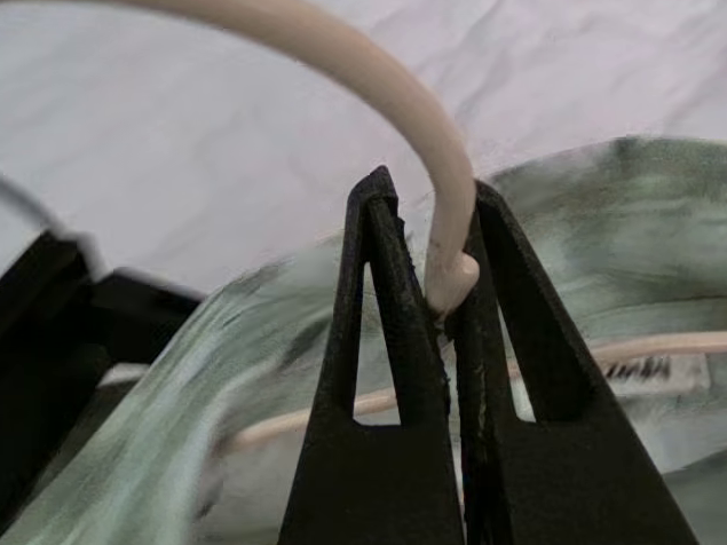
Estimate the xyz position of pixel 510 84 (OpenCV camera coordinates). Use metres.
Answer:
(0.128, -0.166, 0.636)

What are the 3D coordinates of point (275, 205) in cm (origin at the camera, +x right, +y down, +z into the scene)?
(-7.5, -5.8, 62.5)

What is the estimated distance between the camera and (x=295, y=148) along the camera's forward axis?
0.646m

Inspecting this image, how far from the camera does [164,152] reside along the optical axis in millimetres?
668

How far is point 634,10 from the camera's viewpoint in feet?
2.119

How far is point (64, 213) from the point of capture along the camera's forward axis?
65.8cm

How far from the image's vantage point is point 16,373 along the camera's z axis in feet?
0.676

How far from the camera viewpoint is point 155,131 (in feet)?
2.233

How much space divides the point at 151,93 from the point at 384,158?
246 millimetres

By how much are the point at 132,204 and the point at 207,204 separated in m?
0.070

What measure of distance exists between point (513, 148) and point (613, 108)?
92 mm

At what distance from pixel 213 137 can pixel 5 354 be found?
487 mm

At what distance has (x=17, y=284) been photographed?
210 mm

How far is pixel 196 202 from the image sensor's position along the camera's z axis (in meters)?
0.639

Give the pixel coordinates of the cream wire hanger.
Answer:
(232,4)
